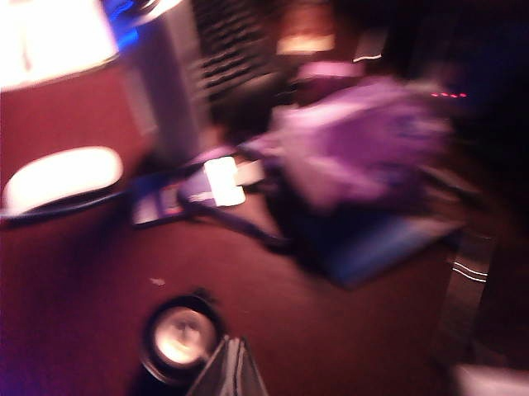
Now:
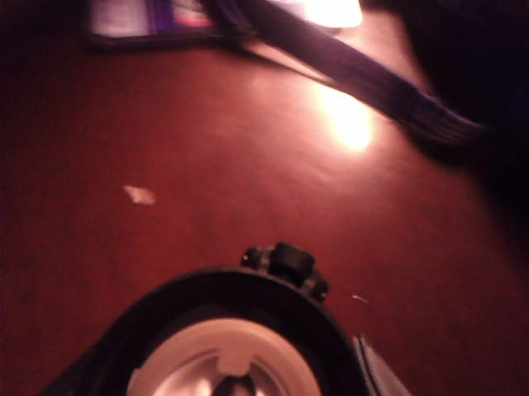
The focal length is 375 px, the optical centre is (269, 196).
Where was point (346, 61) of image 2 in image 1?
[235, 217]
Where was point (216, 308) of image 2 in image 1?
[181, 306]
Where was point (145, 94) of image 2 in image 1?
[157, 243]
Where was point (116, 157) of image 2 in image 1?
[147, 269]
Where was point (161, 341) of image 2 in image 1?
[166, 317]
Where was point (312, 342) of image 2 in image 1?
[208, 311]
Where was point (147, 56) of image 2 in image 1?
[157, 227]
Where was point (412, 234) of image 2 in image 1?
[263, 282]
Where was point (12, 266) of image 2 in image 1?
[113, 314]
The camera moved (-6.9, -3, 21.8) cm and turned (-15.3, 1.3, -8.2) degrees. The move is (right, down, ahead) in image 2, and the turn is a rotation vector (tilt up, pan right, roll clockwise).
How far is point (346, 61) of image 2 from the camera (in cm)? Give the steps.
In image 1: (235, 217)
Lens distortion: small
Corrected for the turn = (235, 217) rotated by (15.3, -1.3, 8.2) degrees = (230, 110)
Parallax in x = 230 - 346 = -116 px
Pixels from centre = 230 - 269 = -39 px
Depth = (focal length · move right - pixels from centre · move ahead) / parallax = (375 · (-6.9) - (-39) · 21.8) / (-116) = (-2587.5 - (-850.2)) / (-116) = -1737.3 / (-116) = 15.0 cm
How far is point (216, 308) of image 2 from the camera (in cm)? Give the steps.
In image 1: (181, 306)
Lens distortion: small
Corrected for the turn = (181, 306) rotated by (15.3, -1.3, 8.2) degrees = (168, 190)
Parallax in y = 190 - 308 = -118 px
Pixels from centre = 190 - 196 = -6 px
Depth = (focal length · move down - pixels from centre · move ahead) / parallax = (375 · (-3) - (-6) · 21.8) / (-118) = (-1125 - (-130.8)) / (-118) = -994.2 / (-118) = 8.4 cm
